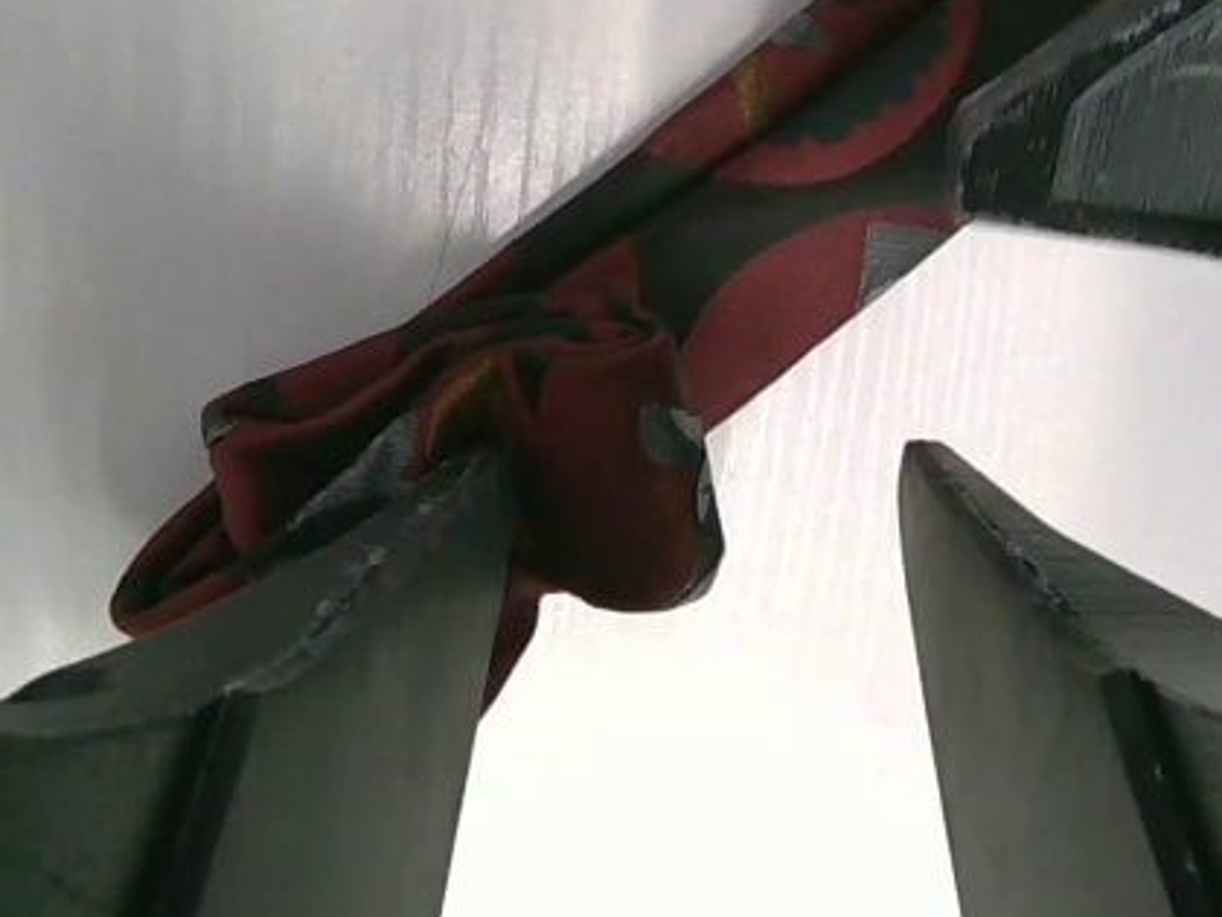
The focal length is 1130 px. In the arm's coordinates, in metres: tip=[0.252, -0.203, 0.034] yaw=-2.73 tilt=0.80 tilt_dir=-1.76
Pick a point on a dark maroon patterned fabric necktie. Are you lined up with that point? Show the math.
Dark maroon patterned fabric necktie: pixel (757, 202)
Spot straight below the gripper: (691, 471)
Offset right in the picture ~ 0.025 m
Offset up in the picture ~ 0.032 m
Picture right, in the arm's axes = (cos(yaw), sin(yaw)) = (cos(-2.73), sin(-2.73)) = (-0.916, -0.400)
Picture up, in the arm's axes = (-sin(yaw), cos(yaw)) = (0.400, -0.916)
Move = offset right * picture right + offset up * picture up = 0.025 * (-0.916, -0.400) + 0.032 * (0.400, -0.916) = (-0.010, -0.039) m
New position = tip + move = (0.252, -0.203) + (-0.010, -0.039) = (0.242, -0.242) m
Distance to move = sqrt((-0.010)**2 + (-0.039)**2) = 0.040 m
Lined up (within 0.02 m)? 0.040 >= 0.02, so no
